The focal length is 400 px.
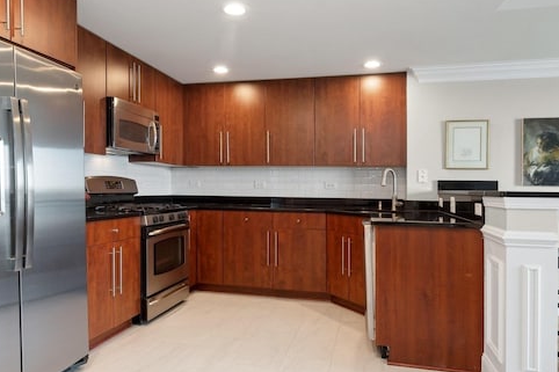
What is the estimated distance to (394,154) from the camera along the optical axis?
3974 millimetres

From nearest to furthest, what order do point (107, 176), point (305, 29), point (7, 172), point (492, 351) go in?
1. point (7, 172)
2. point (492, 351)
3. point (305, 29)
4. point (107, 176)

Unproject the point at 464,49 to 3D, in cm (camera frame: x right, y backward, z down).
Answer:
(151, -331, -112)

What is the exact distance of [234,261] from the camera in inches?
159

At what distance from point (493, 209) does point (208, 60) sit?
2.63 m

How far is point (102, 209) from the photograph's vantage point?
3295mm

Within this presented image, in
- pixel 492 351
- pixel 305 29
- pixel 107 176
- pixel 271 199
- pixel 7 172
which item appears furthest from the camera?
pixel 271 199

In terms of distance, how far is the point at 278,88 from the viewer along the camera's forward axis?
4209 mm

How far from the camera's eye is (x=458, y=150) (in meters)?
3.81

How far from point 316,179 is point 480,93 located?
1805 millimetres

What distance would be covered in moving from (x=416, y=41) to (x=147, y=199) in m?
3.04

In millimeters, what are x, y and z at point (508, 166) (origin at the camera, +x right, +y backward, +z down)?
(2115, -3721, -180)

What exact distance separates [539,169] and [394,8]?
218cm

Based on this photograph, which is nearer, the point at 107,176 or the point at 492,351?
the point at 492,351

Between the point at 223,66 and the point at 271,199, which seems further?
the point at 271,199

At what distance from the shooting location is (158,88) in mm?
3909

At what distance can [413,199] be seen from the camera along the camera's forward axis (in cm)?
393

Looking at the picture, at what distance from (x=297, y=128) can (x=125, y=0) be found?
2.15 meters

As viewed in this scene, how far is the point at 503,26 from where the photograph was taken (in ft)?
9.29

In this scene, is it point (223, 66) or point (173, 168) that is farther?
point (173, 168)

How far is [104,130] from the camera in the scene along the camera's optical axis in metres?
3.09

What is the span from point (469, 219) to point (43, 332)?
259cm

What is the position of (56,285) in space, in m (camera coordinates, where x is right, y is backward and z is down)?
(-1.20, -2.09, 0.54)
